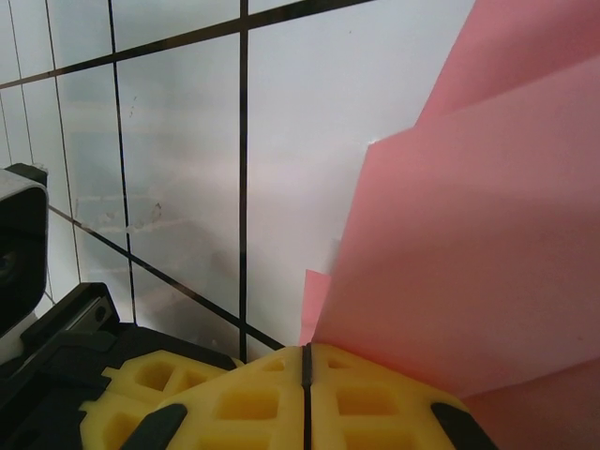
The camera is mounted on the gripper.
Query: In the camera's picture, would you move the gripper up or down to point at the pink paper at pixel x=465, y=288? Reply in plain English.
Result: Seen from the hand camera, aiming at the pink paper at pixel x=465, y=288 calls for a shift up.
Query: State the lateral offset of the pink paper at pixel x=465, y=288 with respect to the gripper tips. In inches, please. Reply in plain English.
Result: To be in line with the pink paper at pixel x=465, y=288, the fingertips should slide 1.1 in to the right.
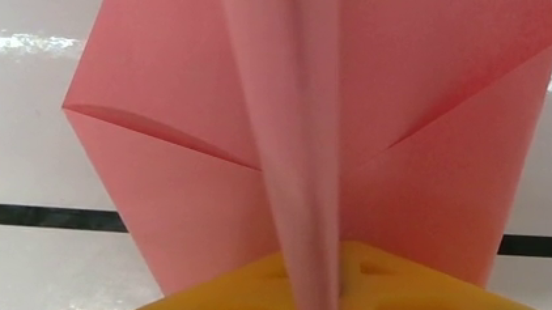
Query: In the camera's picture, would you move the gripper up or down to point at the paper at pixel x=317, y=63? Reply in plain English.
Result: Seen from the hand camera, aiming at the paper at pixel x=317, y=63 calls for a shift up.
